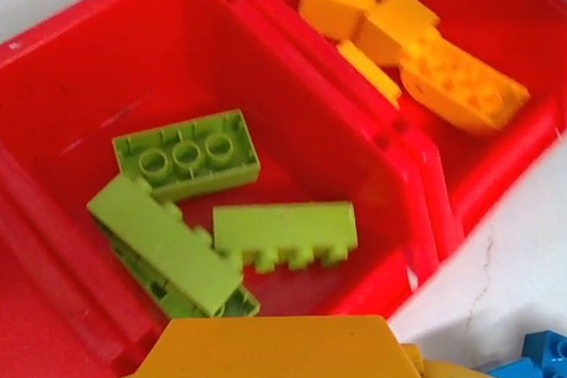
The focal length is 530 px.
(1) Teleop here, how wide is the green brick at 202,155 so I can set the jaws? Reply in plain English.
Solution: 3.5 cm wide.
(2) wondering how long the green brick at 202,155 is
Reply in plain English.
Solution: 6.3 cm.
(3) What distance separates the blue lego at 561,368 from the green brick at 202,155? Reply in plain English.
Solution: About 19.7 cm.
